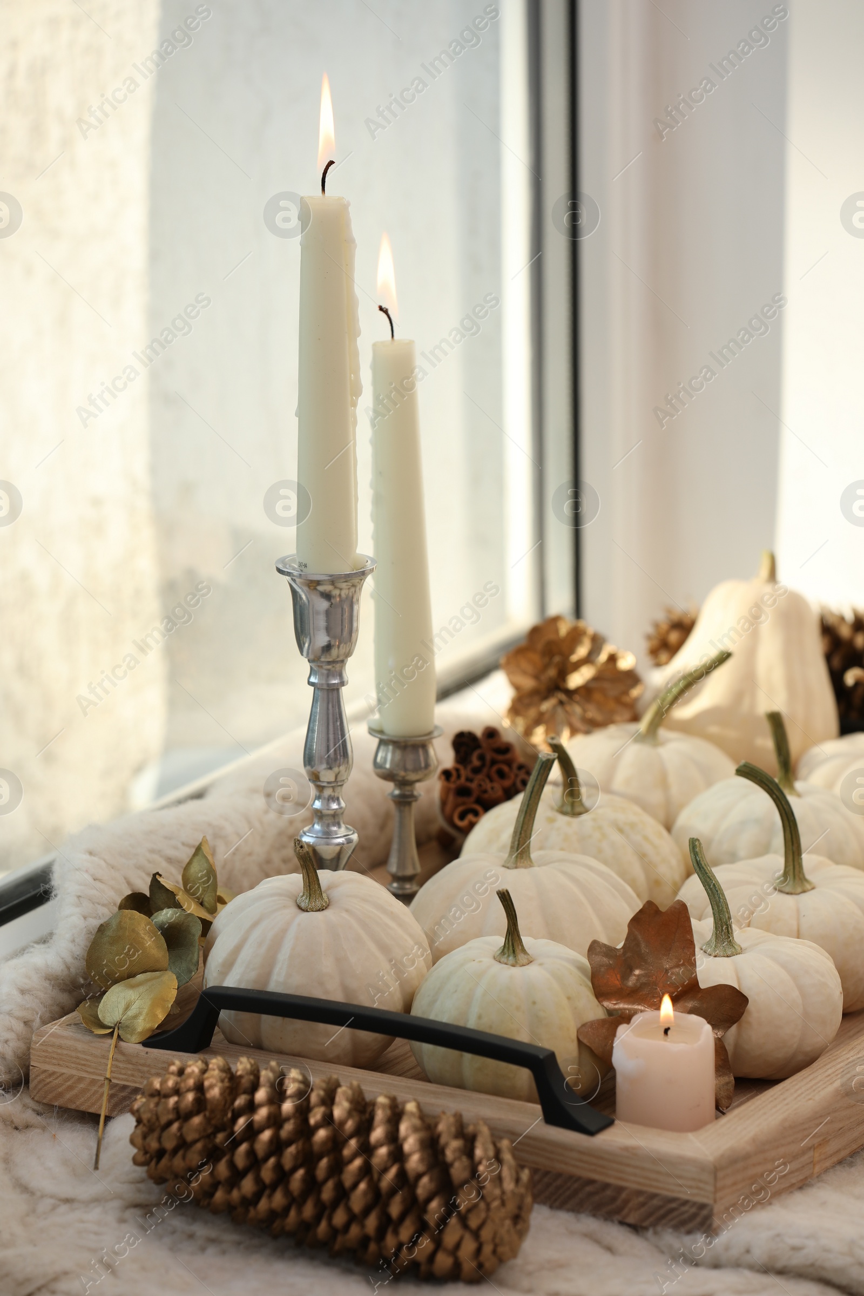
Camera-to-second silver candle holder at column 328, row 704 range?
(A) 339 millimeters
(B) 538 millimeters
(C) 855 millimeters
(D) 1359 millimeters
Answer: C
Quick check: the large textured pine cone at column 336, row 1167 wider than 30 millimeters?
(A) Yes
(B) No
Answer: A
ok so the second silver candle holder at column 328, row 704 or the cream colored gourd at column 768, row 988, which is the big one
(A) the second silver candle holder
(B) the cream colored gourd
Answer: A
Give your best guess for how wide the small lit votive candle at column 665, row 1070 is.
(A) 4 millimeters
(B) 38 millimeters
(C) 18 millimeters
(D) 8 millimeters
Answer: B
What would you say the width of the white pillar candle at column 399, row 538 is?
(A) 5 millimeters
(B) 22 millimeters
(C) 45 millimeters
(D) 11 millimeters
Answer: B
